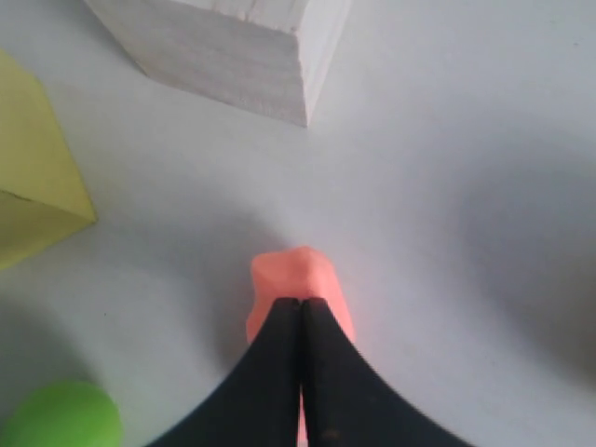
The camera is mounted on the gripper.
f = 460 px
Prompt: Which one is closer up, the point at <572, 35> or the point at <272, 259>?
Response: point at <272, 259>

Prompt: Straight-line distance, the point at <578, 381> to the point at <516, 59>? Give it in centimeters. Just the number.
Response: 10.5

Prompt: Checking: how far is the point at <99, 336> from my camera right now? Give it in centimeters. Just the number.
Response: 15.0

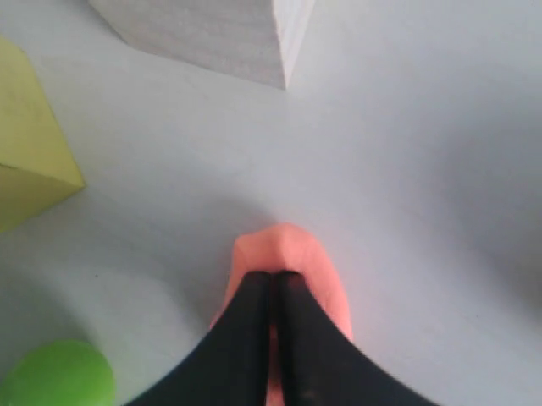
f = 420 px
Prompt: Which one is closer up, the point at <52, 64> or the point at <27, 153>?
Response: point at <27, 153>

Prompt: Straight-line distance, the point at <537, 196> to the point at <52, 64>? Give it in centimeters. Just the number.
Response: 17.3

Prompt: Checking: how far is the point at <517, 55> from my camera right now? Give it in centimeters. Just the number.
Response: 13.9

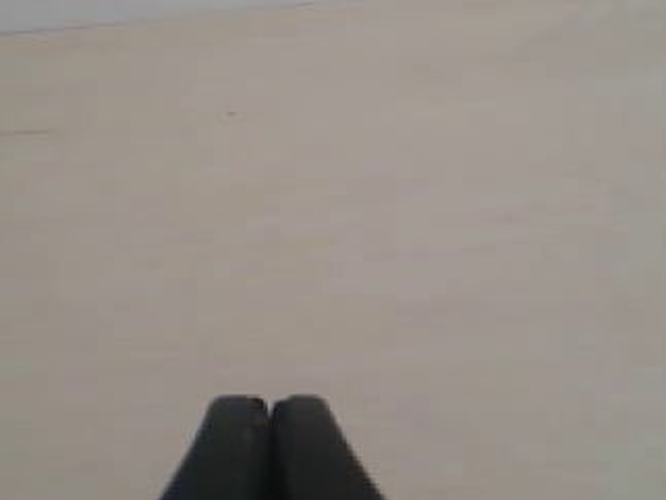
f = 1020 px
Prompt: Which one is closer up, the point at <258, 210> or the point at <478, 347>?
Response: point at <478, 347>

Prompt: Straight-line distance, the point at <258, 210> to the point at <602, 283>? Give it in centimeters. Just the number.
Response: 15.6

Prompt: Checking: how far is the point at <602, 283> from my camera right now? Give it in centimeters. Just the number.
Response: 43.9

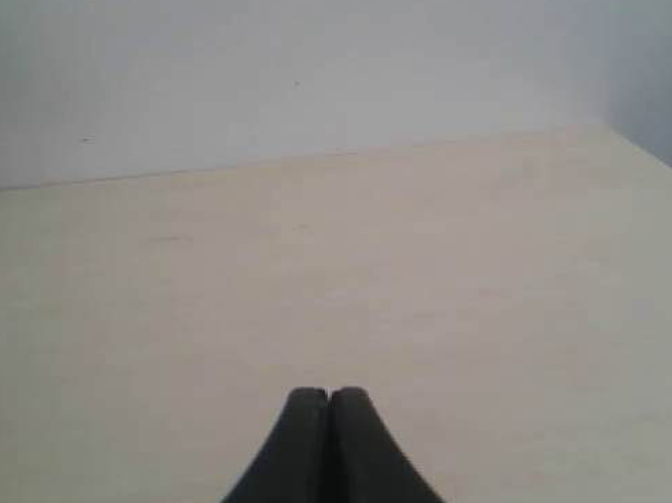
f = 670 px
Prompt: Which one is closer up, the point at <45, 73> or the point at <409, 367>?
Response: point at <409, 367>

Prompt: Straight-line distance, the point at <211, 226> to the point at <45, 73>? Give it in centimeters. Just the number.
Response: 21.1

Prompt: Checking: how far is the point at <498, 298> from my camera right now? Give it in centimeters. Just the number.
Response: 47.0

